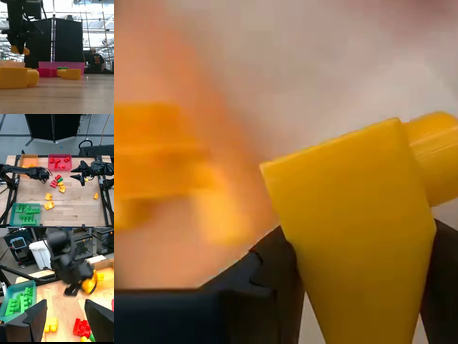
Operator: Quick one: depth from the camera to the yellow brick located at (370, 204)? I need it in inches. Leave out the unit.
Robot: 3.0
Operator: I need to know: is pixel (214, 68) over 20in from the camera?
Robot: no
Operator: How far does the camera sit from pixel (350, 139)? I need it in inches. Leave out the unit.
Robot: 3.0
